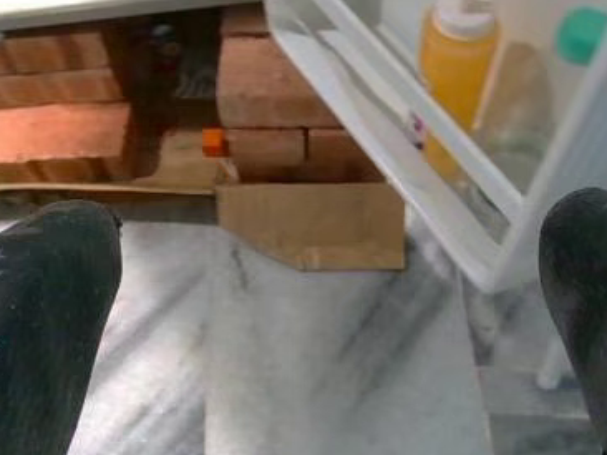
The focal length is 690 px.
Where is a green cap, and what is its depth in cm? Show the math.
Pixel: (579, 32)
Endpoints: (567, 61), (591, 7)
Apparent size = sqrt((591 - 567)**2 + (61 - 7)**2) = 59 px
True size ~ 3.3 cm
Depth = focal length * true size / apparent size = 690 * 3.3 / 59 = 38.6 cm
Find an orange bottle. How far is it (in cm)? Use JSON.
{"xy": [461, 53], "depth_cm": 44.1}
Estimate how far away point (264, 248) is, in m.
0.853
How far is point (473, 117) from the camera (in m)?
0.488
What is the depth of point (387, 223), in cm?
83.1
